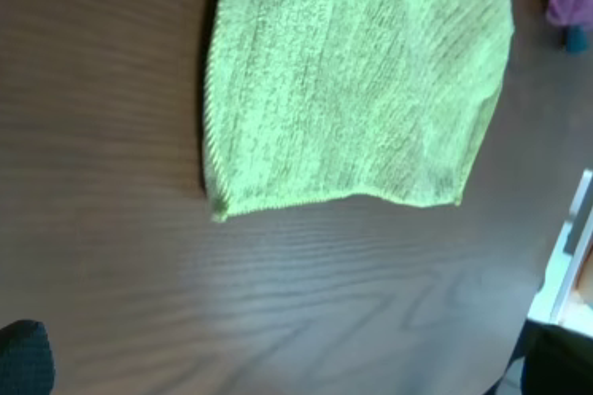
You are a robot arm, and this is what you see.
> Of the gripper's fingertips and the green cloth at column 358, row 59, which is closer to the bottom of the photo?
The gripper's fingertips are nearer the bottom of the photo than the green cloth at column 358, row 59.
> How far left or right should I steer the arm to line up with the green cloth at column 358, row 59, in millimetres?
39mm right, approximately.
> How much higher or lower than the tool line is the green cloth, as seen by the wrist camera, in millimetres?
It's 5mm up.
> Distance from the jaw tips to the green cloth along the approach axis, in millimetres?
It's 189mm.
